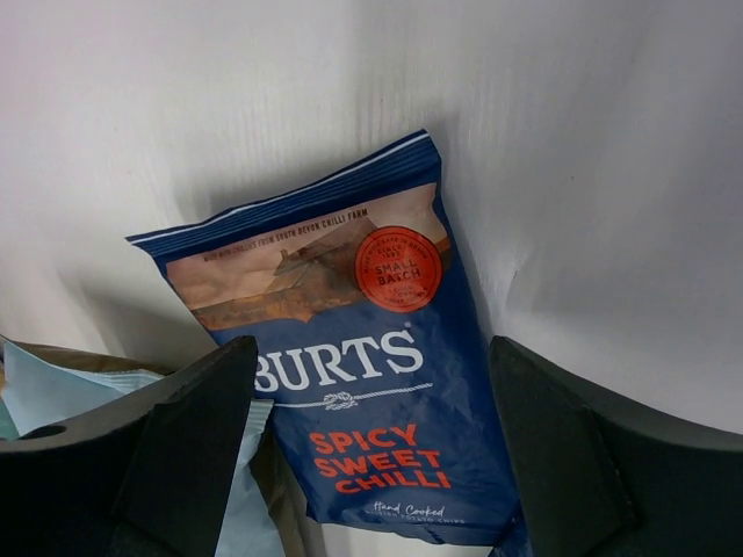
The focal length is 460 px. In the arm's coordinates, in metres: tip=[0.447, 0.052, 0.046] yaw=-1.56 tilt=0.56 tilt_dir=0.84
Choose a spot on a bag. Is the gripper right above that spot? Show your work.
Bag: at (339, 272)
Spot straight below the gripper: (388, 320)
Offset right in the picture: about -0.019 m
Offset up in the picture: about 0.015 m
Picture right, in the arm's axes = (cos(yaw), sin(yaw)) = (cos(-1.56), sin(-1.56)) = (0.011, -1.000)
Picture up, in the arm's axes = (-sin(yaw), cos(yaw)) = (1.000, 0.011)
Move = offset right * picture right + offset up * picture up = -0.019 * (0.011, -1.000) + 0.015 * (1.000, 0.011) = (0.015, 0.019) m
Target = tip + move = (0.447, 0.052) + (0.015, 0.019) = (0.462, 0.071) m
Distance to move = sqrt(0.015^2 + 0.019^2) = 0.024 m
Lined up (within 0.02 m)? 0.024 >= 0.02, so no
